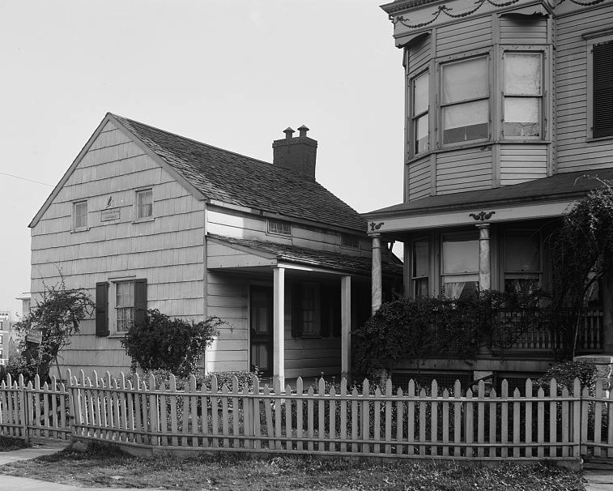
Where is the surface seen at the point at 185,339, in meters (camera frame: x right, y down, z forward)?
(-2.52, 1.96, 15.79)

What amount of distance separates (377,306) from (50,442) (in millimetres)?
7015

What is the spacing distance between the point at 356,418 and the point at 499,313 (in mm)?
5592

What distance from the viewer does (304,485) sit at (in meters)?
8.50

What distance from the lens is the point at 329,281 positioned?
66.5 ft

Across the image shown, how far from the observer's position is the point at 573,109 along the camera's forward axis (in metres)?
15.4

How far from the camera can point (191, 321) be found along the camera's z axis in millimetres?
16266

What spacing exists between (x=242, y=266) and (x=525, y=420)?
7.77 m

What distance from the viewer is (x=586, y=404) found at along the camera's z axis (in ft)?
29.0

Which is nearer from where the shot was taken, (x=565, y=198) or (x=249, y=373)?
(x=565, y=198)

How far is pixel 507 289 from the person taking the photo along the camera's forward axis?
14789mm

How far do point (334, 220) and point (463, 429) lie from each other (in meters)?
11.9

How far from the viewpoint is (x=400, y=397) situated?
9.28 metres

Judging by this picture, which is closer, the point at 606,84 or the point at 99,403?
the point at 99,403

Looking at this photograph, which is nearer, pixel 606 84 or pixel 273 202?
pixel 606 84

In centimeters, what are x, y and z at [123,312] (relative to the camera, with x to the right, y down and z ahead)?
(-438, 160, 1806)

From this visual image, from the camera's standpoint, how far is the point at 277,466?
9.35 meters

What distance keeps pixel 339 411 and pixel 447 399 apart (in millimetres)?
1616

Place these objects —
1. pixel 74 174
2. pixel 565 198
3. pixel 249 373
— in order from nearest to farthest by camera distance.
pixel 565 198 → pixel 249 373 → pixel 74 174

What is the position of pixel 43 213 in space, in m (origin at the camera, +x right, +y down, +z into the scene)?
(-7.02, -0.85, 20.16)

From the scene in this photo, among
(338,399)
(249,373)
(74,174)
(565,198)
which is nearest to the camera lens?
(338,399)

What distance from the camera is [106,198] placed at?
1864 cm

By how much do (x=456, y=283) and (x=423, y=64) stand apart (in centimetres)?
499
